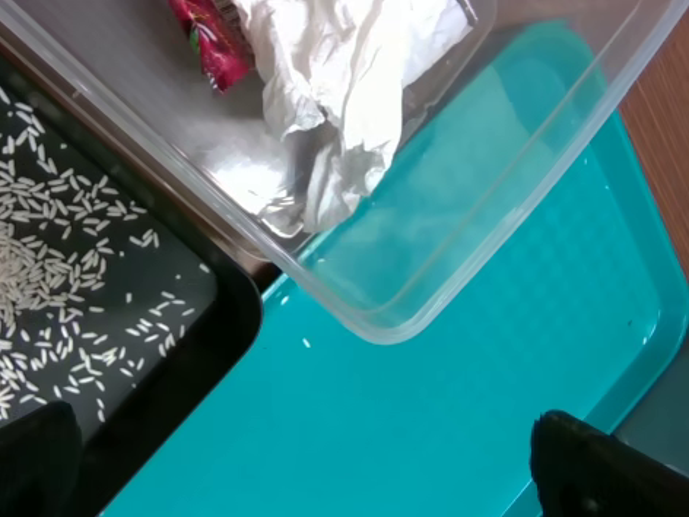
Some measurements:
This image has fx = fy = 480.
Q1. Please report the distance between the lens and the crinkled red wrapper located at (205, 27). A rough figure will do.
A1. It's about 158 millimetres away.

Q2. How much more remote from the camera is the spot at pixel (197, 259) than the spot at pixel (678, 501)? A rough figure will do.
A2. Something like 161 millimetres.

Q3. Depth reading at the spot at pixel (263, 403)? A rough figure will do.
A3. The spot at pixel (263, 403) sits about 258 millimetres away.

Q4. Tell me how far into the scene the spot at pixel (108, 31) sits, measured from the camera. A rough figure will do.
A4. I'd say 188 millimetres.

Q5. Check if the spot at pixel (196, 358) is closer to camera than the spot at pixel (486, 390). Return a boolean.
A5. True

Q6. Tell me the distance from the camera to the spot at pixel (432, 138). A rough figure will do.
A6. Somewhere near 261 millimetres.

